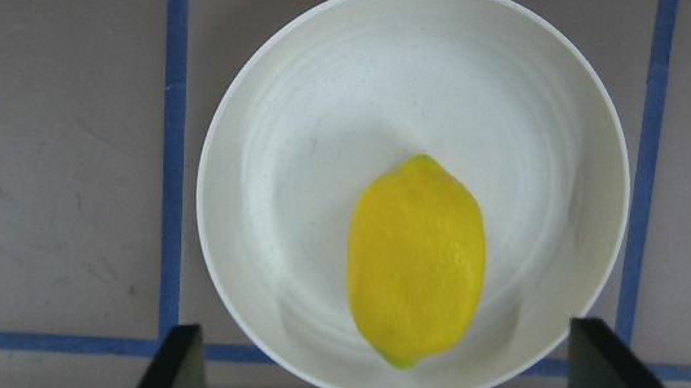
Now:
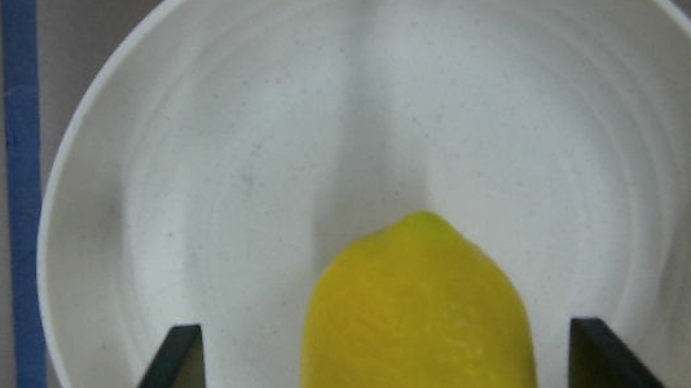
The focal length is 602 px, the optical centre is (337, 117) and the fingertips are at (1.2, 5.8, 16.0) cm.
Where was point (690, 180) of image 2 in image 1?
[583, 140]
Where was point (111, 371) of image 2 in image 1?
[231, 260]
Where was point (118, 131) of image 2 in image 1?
[241, 110]
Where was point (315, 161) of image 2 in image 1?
[355, 129]
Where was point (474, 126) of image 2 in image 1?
[452, 107]
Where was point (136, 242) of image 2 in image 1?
[245, 180]
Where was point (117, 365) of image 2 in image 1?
[233, 257]
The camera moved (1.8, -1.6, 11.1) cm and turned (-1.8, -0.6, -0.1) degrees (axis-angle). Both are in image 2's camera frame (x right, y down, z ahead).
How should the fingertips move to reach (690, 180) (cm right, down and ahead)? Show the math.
Match in image 1: (583, 140)
Lens distortion: small
Corrected for the turn = (583, 140) rotated by (1.8, 0.6, 0.1) degrees = (590, 122)
Disparity in x = 590 - 690 = -100 px
Pixels from centre = 590 - 337 = 253 px
Depth = (focal length * move right - pixels from centre * move ahead) / disparity = (602 * 1.8 - 253 * 11.1) / (-100) = (1083.6 - 2808.3) / (-100) = -1724.7 / (-100) = 17.2 cm
Right of the camera = (x - centre x) * depth / focal length = (690 - 337) * 17.2 / 602 = 10.1 cm
Down from the camera = (y - centre y) * depth / focal length = (180 - 117) * 17.2 / 602 = 1.8 cm
From the fingertips = (right, down, depth) - fingertips = (10.1, 1.8, 17.2) - (1.2, 5.8, 16.0) = (8.9, -4.0, 1.2) cm
Would the fingertips close on that exact spot? no
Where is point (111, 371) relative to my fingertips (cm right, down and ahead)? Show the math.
Match in image 1: (231, 260)
Lens distortion: small
Corrected for the turn = (231, 260) rotated by (1.8, 0.6, 0.1) degrees = (238, 240)
Disparity in y = 240 - 371 = -131 px
Pixels from centre = 240 - 117 = 123 px
Depth = (focal length * move down - pixels from centre * move ahead) / disparity = (602 * (-1.6) - 123 * 11.1) / (-131) = (-963.2 - 1365.3) / (-131) = -2328.5 / (-131) = 17.8 cm
Right of the camera = (x - centre x) * depth / focal length = (111 - 337) * 17.8 / 602 = -6.7 cm
Down from the camera = (y - centre y) * depth / focal length = (371 - 117) * 17.8 / 602 = 7.5 cm
From the fingertips = (right, down, depth) - fingertips = (-6.7, 7.5, 17.8) - (1.2, 5.8, 16.0) = (-7.9, 1.7, 1.8) cm
Would the fingertips close on that exact spot? no
